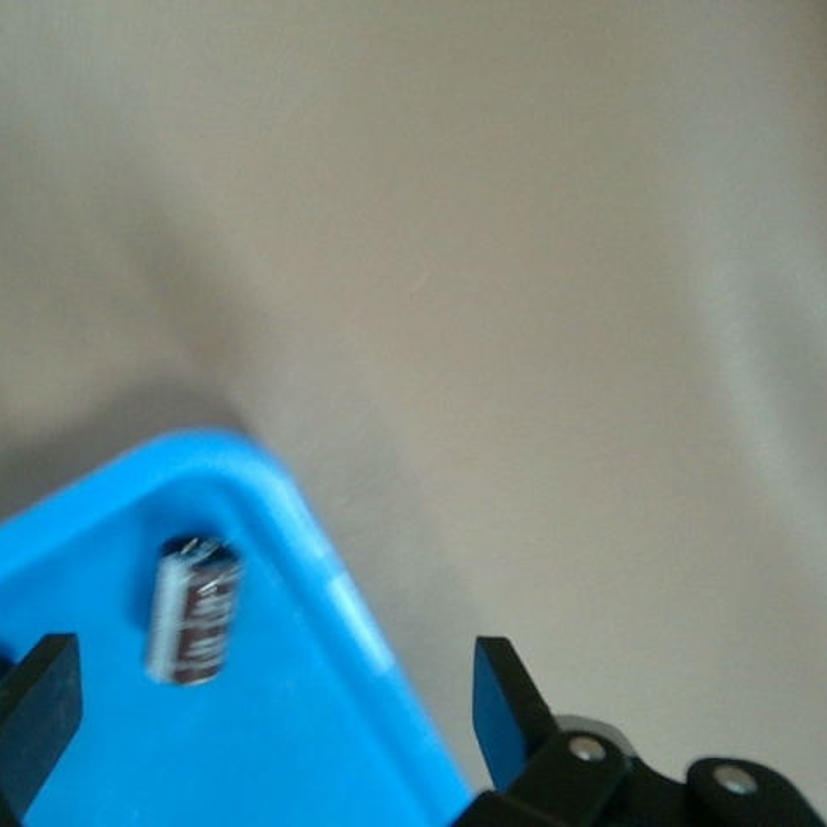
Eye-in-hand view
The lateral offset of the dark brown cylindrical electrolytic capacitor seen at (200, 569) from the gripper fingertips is 3 cm to the left.
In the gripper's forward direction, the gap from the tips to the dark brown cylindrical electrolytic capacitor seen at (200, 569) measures 7 cm.
